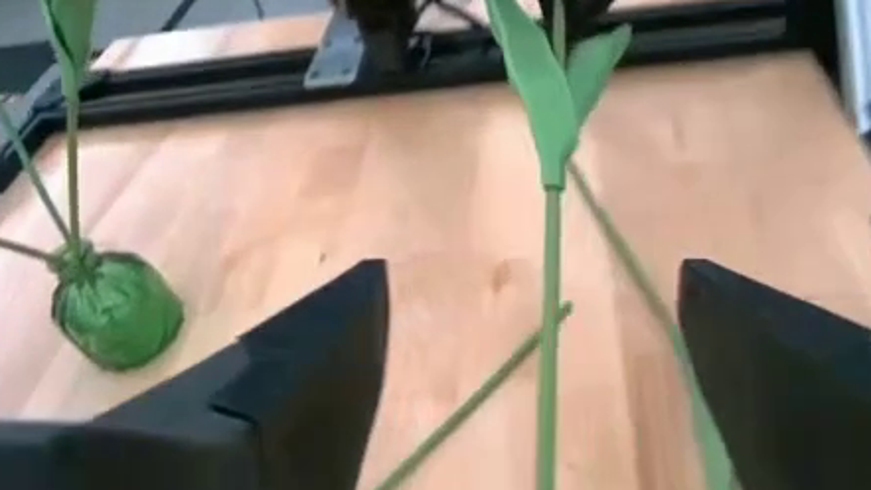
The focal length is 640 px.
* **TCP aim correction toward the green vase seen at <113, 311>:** 23.6 cm to the left, 15.1 cm down
